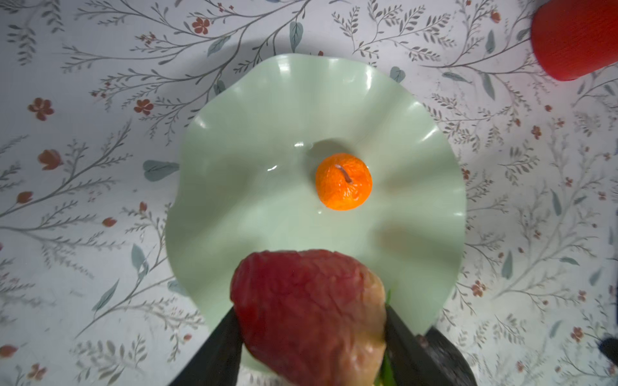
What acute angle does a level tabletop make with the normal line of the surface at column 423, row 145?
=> 46 deg
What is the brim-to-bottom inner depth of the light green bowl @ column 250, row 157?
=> 5.8 cm
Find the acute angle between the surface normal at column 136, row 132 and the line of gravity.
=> 0 deg
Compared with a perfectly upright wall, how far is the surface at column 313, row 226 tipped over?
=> 89 deg
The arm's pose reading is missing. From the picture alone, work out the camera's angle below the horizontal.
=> 78 deg
